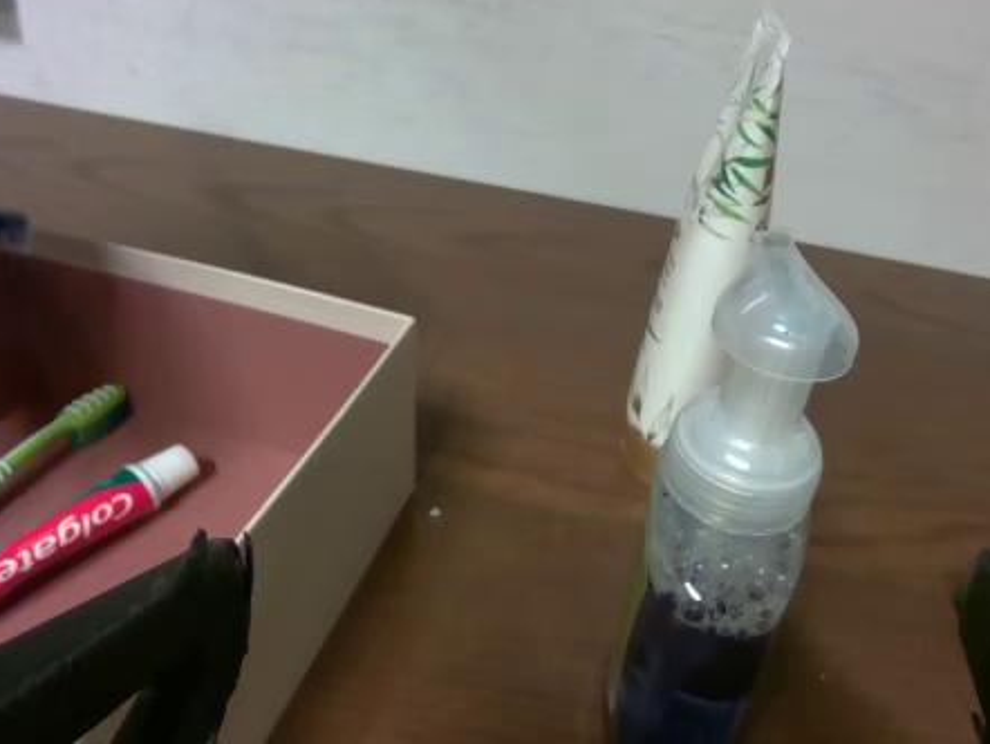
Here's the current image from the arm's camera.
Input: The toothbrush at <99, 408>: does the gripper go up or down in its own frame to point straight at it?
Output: down
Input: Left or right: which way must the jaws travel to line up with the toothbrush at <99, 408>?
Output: left
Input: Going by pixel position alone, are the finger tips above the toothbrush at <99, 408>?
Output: no
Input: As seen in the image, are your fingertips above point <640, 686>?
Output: yes
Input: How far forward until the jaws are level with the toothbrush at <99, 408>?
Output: 19.3 cm
